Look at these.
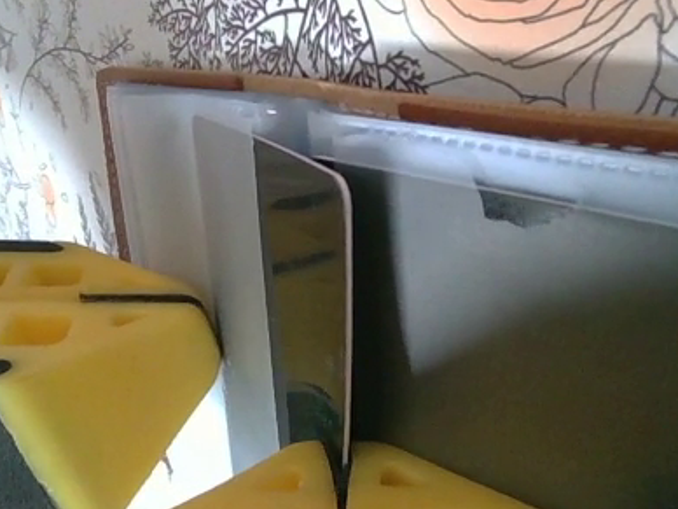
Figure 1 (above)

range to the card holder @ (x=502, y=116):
7.0 centimeters
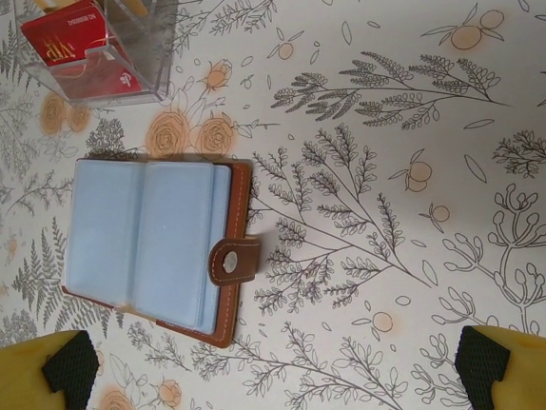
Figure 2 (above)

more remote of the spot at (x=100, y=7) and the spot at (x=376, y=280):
the spot at (x=100, y=7)
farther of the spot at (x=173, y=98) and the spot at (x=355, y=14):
the spot at (x=173, y=98)
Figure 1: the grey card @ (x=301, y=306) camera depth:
9.6 centimeters
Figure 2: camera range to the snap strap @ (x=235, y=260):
18.1 centimeters
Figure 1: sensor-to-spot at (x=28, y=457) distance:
10.4 centimeters
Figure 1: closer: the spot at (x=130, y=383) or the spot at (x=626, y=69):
the spot at (x=626, y=69)
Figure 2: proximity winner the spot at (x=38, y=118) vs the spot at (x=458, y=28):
the spot at (x=458, y=28)
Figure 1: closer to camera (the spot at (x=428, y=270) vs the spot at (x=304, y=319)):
the spot at (x=428, y=270)
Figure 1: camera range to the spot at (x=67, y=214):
22.6 centimeters
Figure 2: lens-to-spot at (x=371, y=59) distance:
17.9 centimeters
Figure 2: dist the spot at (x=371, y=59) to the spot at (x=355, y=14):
2.6 centimeters
